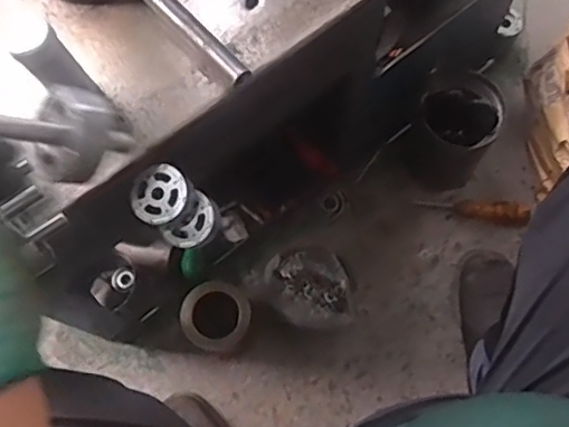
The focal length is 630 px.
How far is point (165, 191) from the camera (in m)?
0.546
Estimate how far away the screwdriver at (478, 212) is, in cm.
99.3
